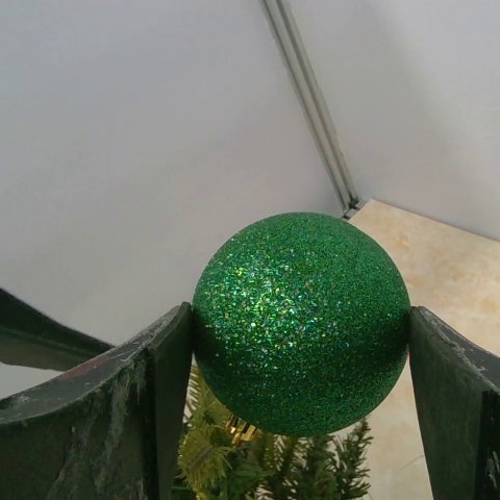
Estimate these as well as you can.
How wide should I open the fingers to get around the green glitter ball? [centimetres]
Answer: approximately 6.3 cm
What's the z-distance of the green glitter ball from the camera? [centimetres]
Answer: approximately 12.5 cm
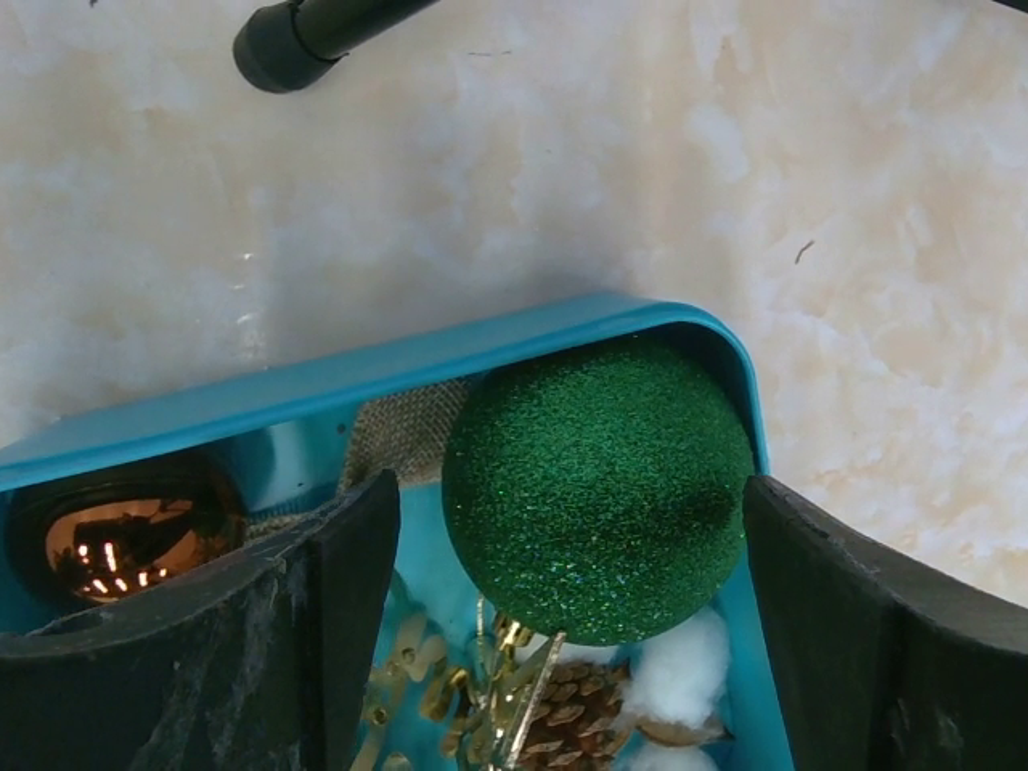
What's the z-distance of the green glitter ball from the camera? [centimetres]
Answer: approximately 14.7 cm
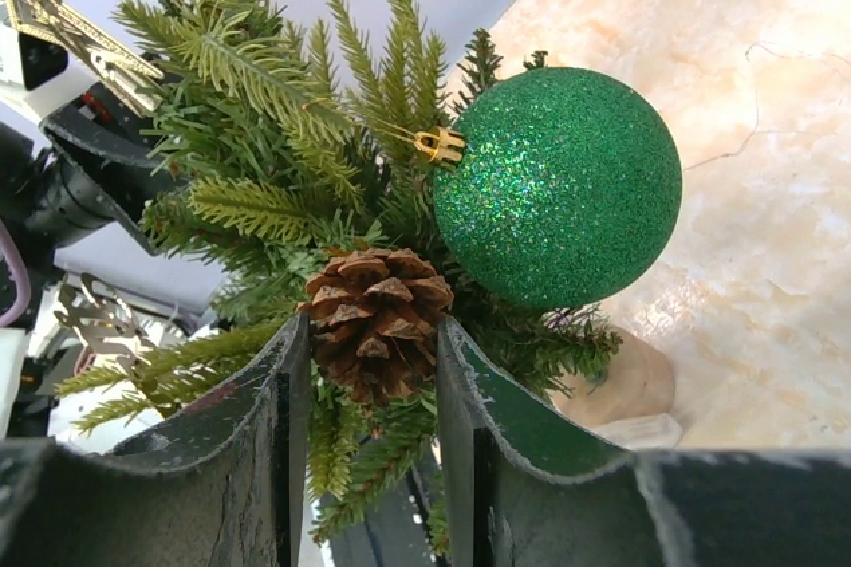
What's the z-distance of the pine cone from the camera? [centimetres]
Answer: approximately 14.3 cm
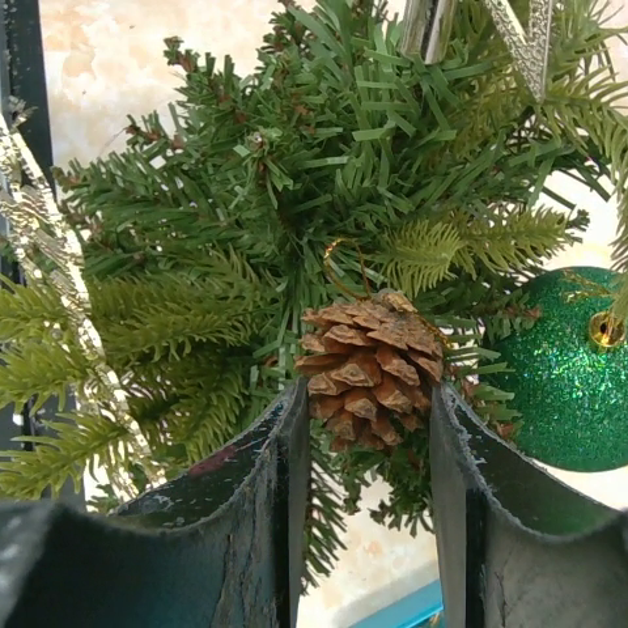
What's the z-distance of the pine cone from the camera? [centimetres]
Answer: approximately 13.1 cm
